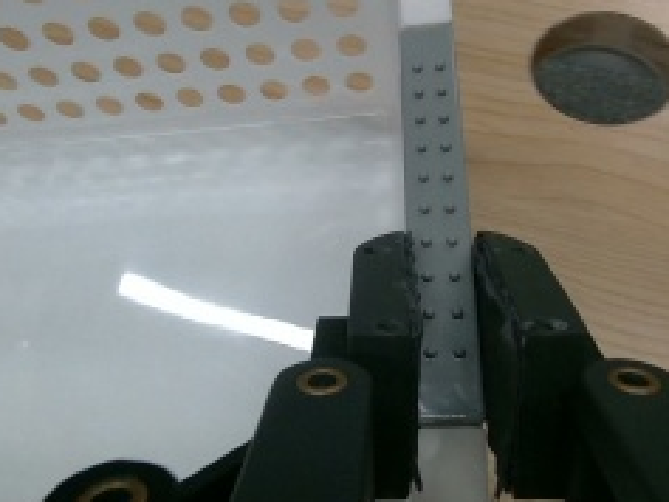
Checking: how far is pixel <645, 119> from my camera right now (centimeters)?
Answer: 18.8 centimeters
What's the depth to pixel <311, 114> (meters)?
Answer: 0.203 meters
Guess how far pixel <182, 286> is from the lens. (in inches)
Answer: 7.3 inches
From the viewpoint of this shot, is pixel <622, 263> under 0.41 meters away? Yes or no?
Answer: yes
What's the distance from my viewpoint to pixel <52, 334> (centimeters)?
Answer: 19.0 centimeters
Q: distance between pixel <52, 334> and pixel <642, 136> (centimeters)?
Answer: 19.0 centimeters
